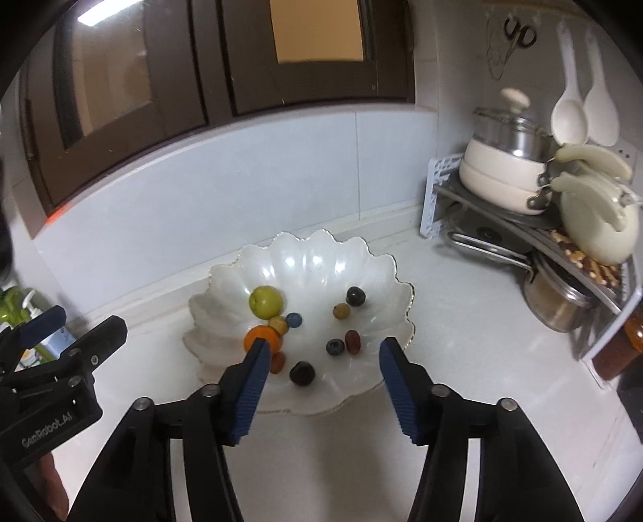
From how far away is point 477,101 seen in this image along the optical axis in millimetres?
364

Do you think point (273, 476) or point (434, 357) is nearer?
point (273, 476)

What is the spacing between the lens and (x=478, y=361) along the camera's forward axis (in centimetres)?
26.7

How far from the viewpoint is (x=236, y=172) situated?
0.309m

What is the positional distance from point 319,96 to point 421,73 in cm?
22.2

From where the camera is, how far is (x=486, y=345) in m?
0.282

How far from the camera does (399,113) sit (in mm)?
340

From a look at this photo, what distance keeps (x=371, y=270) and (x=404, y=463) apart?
25.3 centimetres

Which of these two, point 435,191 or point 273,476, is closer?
point 273,476

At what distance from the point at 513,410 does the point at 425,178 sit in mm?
486

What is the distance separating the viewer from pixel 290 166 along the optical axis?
337 millimetres

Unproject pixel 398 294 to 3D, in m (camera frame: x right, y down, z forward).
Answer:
(0.090, 0.022, 0.296)

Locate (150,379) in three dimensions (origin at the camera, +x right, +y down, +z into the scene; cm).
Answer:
(-26.1, 15.4, 27.9)

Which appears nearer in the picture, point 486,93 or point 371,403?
point 371,403

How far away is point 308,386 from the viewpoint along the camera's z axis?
25.8 cm

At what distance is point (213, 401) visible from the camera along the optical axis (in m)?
0.070

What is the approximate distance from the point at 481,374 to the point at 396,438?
0.447 ft

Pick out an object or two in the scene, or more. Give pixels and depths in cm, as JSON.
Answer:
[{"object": "cream lidded pot", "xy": [506, 177], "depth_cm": 26.2}, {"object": "dark cherry", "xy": [302, 374], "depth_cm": 25.7}, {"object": "reddish date", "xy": [353, 340], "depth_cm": 29.2}, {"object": "scalloped white bowl", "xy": [304, 248], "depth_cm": 38.7}, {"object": "green plum", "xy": [265, 302], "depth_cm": 31.5}, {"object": "small brown fruit", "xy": [277, 361], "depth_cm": 27.9}]
